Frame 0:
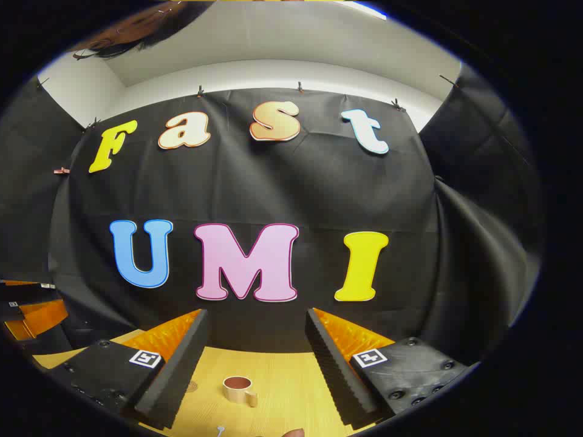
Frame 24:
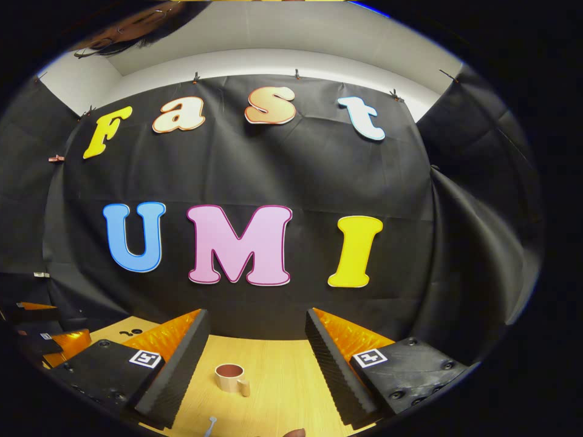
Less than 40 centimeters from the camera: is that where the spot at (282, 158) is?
No
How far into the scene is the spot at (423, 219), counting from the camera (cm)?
71.7
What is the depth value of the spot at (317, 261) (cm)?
65.3
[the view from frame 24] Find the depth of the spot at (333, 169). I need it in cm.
67.2
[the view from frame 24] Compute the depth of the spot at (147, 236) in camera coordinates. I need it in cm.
56.7
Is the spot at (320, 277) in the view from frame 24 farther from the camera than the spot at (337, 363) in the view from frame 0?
Yes
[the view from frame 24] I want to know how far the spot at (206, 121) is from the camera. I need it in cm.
62.5
